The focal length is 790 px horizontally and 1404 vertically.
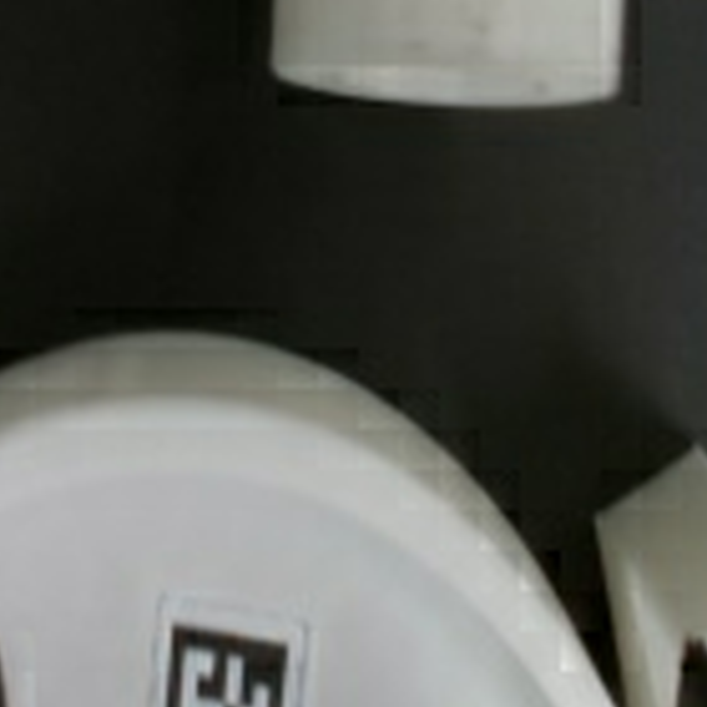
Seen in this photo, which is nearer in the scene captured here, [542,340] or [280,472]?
[280,472]

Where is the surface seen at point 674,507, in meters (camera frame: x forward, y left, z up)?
(0.147, -0.056, -0.015)

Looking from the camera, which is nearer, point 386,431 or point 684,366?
point 386,431

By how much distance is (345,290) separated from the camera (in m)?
0.136

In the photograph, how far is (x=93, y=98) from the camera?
4.84 inches

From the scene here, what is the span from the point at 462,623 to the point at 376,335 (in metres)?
0.032

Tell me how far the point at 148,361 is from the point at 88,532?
0.071 feet

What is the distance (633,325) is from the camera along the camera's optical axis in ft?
0.479

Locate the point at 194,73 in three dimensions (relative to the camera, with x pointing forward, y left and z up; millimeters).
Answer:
(125, 25, 25)

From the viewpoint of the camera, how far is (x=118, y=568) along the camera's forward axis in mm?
132

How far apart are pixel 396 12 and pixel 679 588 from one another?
0.276ft

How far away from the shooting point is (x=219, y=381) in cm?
12.1

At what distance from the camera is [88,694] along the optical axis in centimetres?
13.5

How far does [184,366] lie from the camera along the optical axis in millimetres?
122

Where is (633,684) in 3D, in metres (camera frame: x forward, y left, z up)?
(0.146, -0.049, -0.032)

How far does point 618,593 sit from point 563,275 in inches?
1.31

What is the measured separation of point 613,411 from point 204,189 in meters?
0.076

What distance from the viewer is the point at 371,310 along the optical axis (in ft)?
0.450

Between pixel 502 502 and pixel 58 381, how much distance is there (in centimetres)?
7.8

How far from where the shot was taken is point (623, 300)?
0.145 metres
